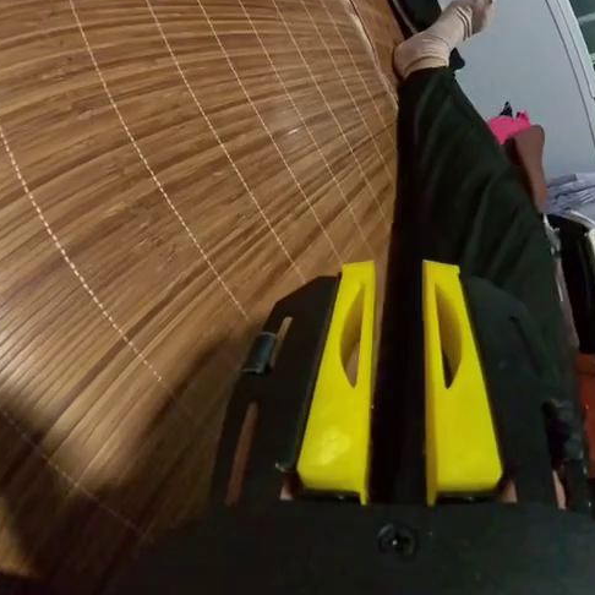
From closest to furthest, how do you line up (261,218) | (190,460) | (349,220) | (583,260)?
(190,460) → (261,218) → (349,220) → (583,260)

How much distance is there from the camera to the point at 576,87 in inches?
61.13

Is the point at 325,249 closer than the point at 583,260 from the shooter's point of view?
Yes

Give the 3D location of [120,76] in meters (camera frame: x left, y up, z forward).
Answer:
(0.150, 0.163, 0.225)

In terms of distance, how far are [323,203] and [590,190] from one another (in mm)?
2585

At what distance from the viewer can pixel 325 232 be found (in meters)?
0.392

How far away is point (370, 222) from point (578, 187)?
2.430 m

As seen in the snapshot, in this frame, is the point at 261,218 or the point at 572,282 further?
the point at 572,282

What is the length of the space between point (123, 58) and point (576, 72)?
2.717m

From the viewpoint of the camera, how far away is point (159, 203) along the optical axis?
0.245 metres

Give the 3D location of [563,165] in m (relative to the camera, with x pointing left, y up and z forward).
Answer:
(-1.922, 0.990, 1.899)

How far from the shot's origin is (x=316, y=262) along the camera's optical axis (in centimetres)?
36.9

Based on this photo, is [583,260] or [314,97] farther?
[583,260]

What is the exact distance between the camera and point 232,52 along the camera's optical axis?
1.053ft

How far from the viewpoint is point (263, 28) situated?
1.200 ft

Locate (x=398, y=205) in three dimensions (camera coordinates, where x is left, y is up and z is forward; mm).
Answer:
(-170, 160, 560)

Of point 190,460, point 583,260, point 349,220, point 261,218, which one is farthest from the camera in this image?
point 583,260

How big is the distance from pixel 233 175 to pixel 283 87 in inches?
6.62

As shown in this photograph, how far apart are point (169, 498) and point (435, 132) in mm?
682

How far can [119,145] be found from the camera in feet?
0.736

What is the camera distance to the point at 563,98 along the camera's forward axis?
1639 millimetres

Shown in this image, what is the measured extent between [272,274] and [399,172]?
414 millimetres

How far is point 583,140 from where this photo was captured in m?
1.726
